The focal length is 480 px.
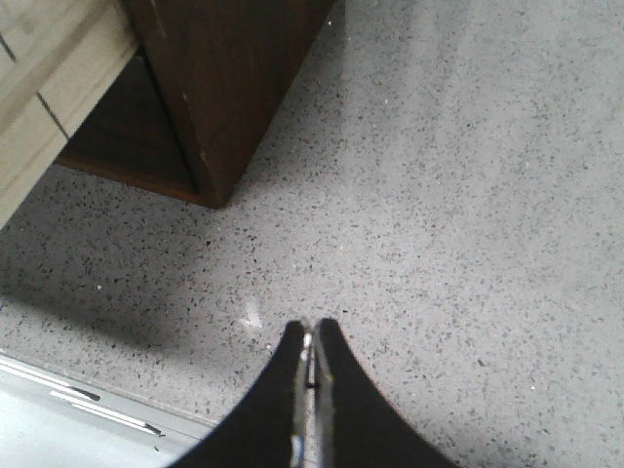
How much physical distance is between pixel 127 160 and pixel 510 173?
0.755ft

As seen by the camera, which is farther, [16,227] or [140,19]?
[16,227]

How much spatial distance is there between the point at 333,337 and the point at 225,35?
0.574ft

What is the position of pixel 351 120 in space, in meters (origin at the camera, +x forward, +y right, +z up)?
(0.326, 0.024, 0.070)

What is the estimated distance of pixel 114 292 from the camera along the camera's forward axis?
264 millimetres

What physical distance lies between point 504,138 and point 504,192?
0.143 feet

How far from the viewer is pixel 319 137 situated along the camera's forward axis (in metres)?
0.318

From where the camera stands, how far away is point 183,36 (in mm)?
196

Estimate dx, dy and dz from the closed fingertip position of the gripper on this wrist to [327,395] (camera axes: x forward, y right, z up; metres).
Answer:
(-0.035, 0.001, 0.002)

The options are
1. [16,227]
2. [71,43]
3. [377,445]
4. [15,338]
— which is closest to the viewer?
[377,445]

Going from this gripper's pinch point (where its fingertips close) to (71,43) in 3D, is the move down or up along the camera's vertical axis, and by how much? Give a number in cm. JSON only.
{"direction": "up", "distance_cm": 9.3}

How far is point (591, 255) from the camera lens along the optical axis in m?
0.268

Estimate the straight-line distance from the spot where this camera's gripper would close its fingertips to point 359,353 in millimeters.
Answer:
132

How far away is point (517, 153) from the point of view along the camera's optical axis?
1.008 feet

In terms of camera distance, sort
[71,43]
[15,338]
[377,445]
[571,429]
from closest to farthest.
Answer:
[377,445], [71,43], [571,429], [15,338]

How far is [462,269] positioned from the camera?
0.265 meters

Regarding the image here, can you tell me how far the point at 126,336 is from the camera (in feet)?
0.826

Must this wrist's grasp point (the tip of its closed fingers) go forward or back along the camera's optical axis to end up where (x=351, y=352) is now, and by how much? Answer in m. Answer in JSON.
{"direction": "back", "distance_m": 0.019}

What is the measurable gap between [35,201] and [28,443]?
0.142 m

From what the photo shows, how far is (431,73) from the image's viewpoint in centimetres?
34.8

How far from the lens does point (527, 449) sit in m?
0.219

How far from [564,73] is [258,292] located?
0.876 ft

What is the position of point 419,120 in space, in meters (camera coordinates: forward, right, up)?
(0.325, 0.071, 0.070)

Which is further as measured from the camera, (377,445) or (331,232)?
(331,232)

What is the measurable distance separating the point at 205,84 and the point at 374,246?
0.127 metres

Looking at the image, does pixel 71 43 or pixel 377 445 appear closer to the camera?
pixel 377 445

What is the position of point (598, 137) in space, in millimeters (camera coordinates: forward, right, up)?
(312, 183, 56)
